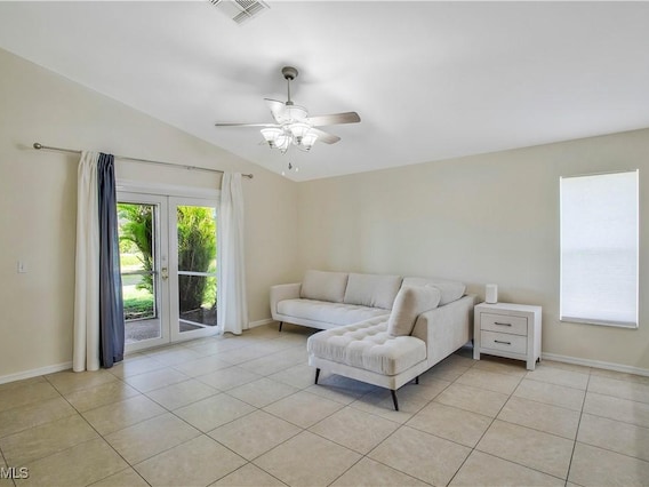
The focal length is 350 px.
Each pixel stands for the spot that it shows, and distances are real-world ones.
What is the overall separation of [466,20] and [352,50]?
0.86 metres

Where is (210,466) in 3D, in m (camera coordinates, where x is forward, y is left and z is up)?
(2.17, 0.71, -1.38)

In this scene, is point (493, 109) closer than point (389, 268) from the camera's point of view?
Yes

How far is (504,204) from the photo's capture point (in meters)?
4.27

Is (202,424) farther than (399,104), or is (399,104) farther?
(399,104)

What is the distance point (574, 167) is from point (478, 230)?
1.16 metres

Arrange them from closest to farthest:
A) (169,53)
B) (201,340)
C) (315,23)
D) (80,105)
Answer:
(315,23), (169,53), (80,105), (201,340)

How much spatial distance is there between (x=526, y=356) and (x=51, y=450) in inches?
164

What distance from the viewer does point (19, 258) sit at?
3.50m

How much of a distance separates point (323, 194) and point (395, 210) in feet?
4.58

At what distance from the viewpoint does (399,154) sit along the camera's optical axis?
477cm

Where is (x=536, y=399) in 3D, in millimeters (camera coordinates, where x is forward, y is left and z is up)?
(3075, -1813, -1337)

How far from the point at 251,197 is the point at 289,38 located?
3.06m

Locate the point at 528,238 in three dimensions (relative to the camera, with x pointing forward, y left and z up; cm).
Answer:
(410, -233, 6)

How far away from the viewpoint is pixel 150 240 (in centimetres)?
455

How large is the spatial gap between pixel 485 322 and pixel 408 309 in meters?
1.29

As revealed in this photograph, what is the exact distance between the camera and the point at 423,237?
4.90m

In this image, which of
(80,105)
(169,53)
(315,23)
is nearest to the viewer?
(315,23)

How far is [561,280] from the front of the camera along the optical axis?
393cm

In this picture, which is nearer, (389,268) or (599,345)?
(599,345)

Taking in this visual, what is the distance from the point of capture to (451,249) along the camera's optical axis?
4.65m

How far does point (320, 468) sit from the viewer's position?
2.16 meters

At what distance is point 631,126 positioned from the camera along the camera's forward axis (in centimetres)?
349
